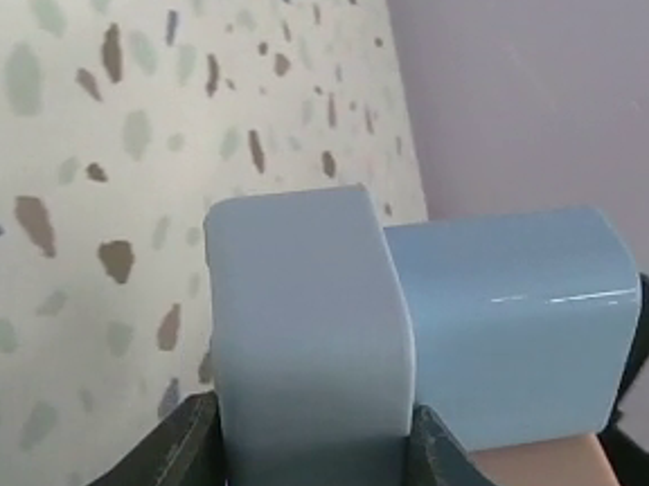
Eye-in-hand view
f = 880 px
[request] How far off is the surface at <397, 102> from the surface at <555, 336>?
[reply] 523mm
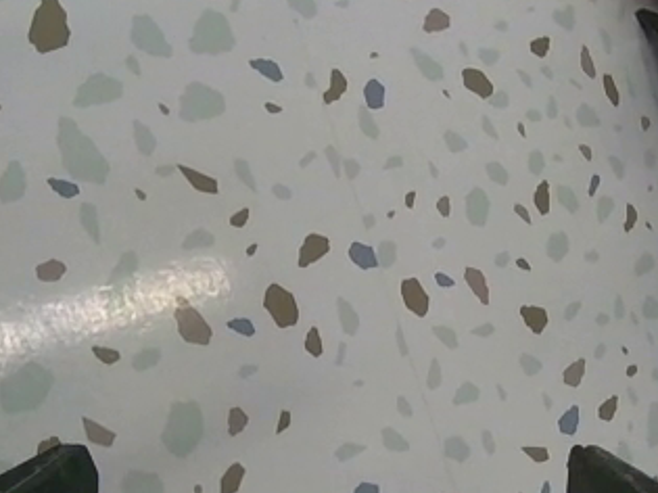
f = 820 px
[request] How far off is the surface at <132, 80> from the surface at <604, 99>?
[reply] 293mm
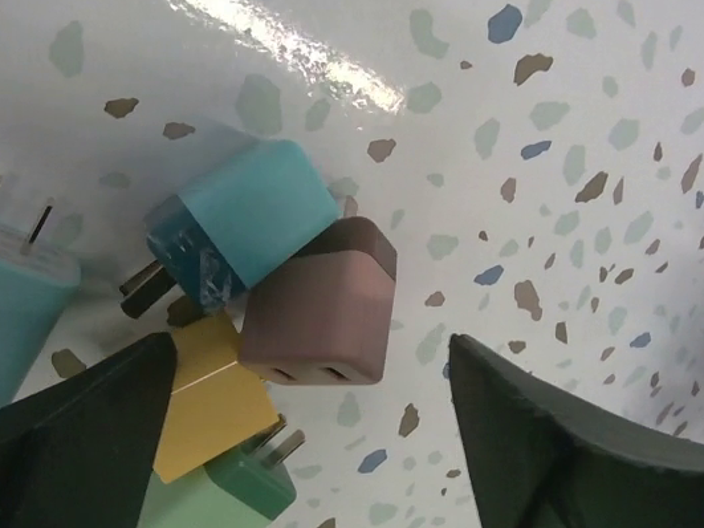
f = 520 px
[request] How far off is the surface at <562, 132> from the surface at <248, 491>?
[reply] 189mm
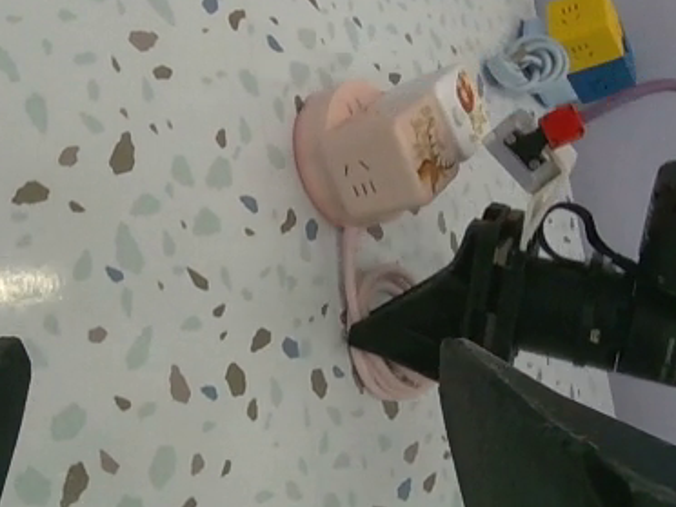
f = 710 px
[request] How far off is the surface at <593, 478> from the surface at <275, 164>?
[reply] 382mm
